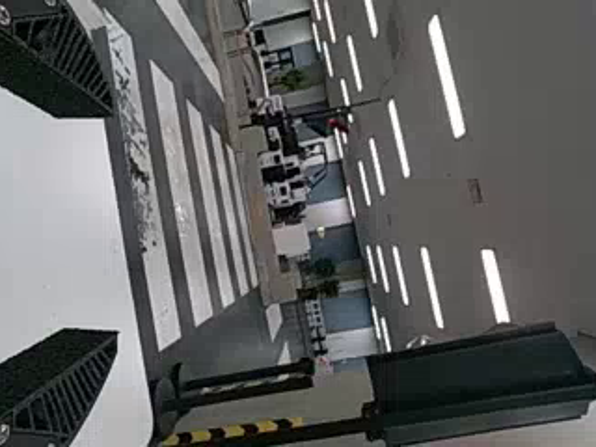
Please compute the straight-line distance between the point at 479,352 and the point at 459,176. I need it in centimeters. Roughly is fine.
331cm.
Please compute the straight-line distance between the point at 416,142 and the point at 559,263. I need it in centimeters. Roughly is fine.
319cm.
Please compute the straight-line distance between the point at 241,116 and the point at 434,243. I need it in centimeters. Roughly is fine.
384cm.
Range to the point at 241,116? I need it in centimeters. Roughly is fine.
708cm.
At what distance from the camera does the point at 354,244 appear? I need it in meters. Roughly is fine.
14.59m.
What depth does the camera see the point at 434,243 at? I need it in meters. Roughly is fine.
5.91m.
